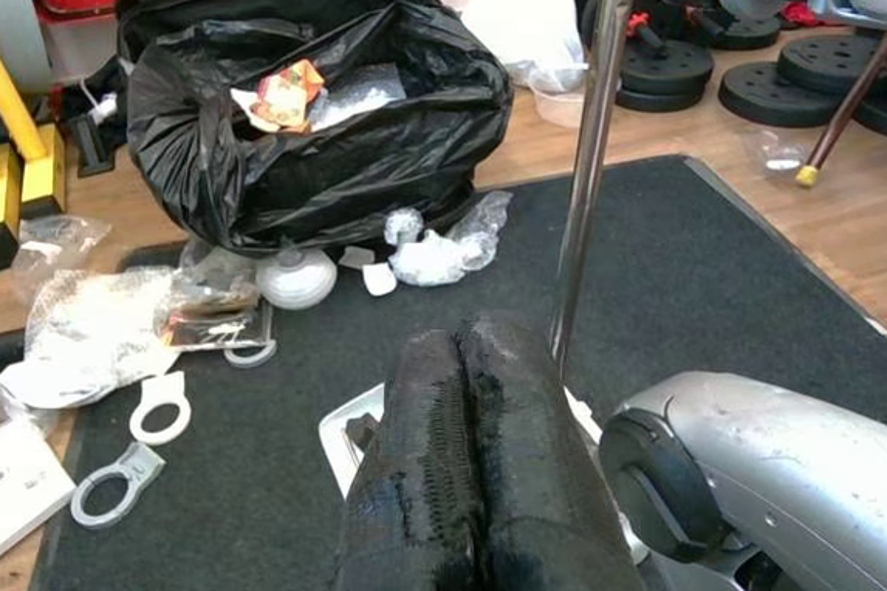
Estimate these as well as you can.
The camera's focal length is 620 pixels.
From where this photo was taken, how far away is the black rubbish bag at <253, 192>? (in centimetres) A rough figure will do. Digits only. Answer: 77
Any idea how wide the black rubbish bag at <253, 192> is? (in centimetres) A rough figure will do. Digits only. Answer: 50
